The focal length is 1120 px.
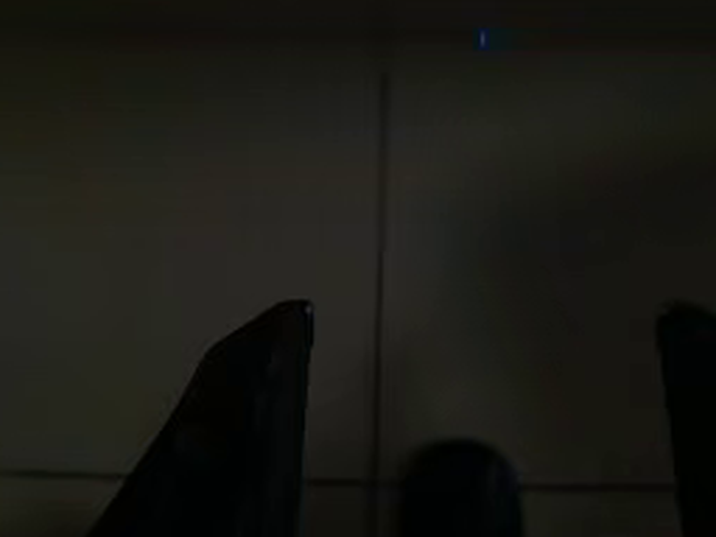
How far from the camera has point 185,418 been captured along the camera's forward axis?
3.48 inches

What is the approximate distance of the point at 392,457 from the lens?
2.095 ft

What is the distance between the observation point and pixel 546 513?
2.081 feet

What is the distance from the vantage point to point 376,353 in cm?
64.6

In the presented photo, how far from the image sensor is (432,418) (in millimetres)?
640
